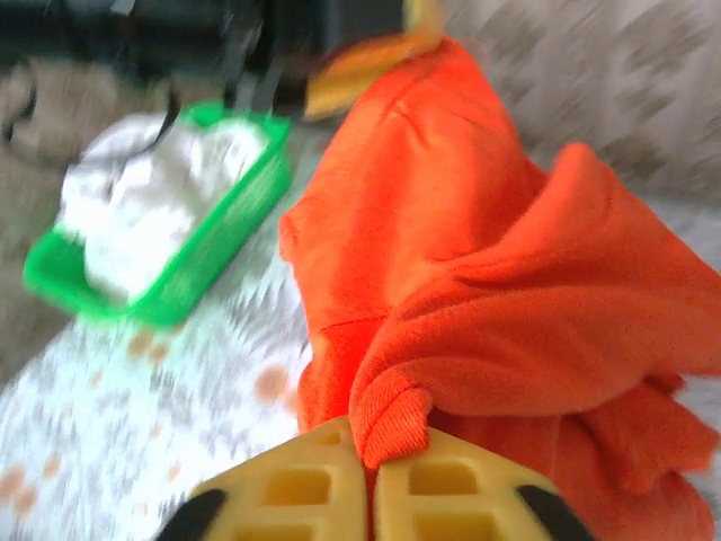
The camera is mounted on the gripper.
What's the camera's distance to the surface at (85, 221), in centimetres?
It's about 55.1 centimetres away.
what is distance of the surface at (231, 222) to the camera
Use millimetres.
579 millimetres from the camera.
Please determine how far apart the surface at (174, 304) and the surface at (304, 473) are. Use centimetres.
roughly 52.0 centimetres
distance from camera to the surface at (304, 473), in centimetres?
That's 7.1 centimetres.
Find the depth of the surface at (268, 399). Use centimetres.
It's about 47.1 centimetres away.
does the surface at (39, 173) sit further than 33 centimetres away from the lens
yes
